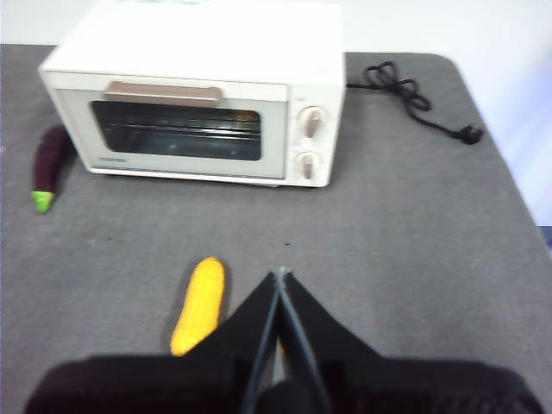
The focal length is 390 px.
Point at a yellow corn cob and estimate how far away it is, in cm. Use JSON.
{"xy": [198, 319], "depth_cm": 42.6}
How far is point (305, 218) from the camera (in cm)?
58.2
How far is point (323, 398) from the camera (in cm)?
7.0
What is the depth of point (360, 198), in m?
0.612
